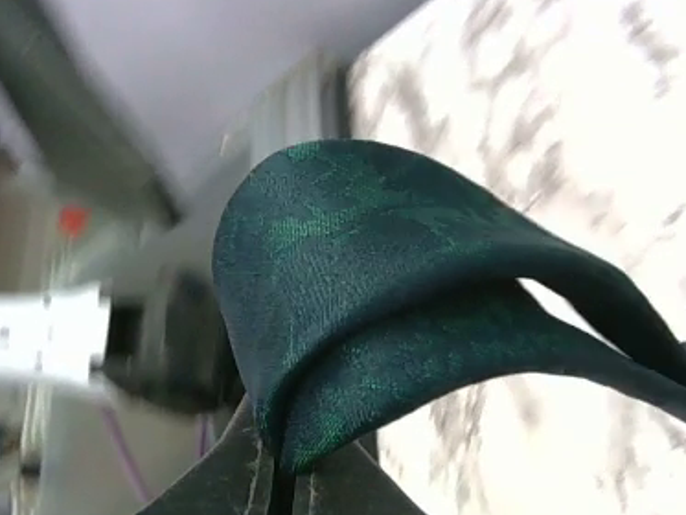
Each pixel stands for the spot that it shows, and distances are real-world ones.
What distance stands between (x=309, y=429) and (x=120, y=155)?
5.9 centimetres

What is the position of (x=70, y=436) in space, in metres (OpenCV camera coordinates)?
(-0.313, 0.206, 0.811)

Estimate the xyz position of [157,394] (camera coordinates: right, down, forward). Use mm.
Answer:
(-114, 84, 438)

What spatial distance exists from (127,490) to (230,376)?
0.30m

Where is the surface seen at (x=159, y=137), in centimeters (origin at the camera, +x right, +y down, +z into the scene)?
(-18.6, -12.1, 73.3)

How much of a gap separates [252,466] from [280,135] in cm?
58.2

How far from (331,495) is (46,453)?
0.87 meters

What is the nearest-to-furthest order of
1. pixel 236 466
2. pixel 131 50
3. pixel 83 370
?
pixel 236 466, pixel 83 370, pixel 131 50

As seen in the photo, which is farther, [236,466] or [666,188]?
[666,188]

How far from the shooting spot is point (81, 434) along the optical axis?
79.3 centimetres

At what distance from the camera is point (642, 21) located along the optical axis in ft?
1.34

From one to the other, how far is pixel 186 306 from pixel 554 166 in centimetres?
23.8

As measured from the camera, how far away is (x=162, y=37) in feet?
2.04

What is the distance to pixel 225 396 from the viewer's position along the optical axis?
46.2cm

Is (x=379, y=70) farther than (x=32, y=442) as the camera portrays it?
No

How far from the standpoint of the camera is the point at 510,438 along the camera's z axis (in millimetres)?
392

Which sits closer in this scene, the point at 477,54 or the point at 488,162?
the point at 488,162

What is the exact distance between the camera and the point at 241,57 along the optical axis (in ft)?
2.13

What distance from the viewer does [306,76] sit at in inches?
25.80

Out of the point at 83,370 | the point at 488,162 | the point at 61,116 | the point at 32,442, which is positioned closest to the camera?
the point at 61,116

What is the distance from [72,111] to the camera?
129mm

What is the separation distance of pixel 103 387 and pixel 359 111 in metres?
0.29

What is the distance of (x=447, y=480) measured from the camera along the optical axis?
41.4 cm
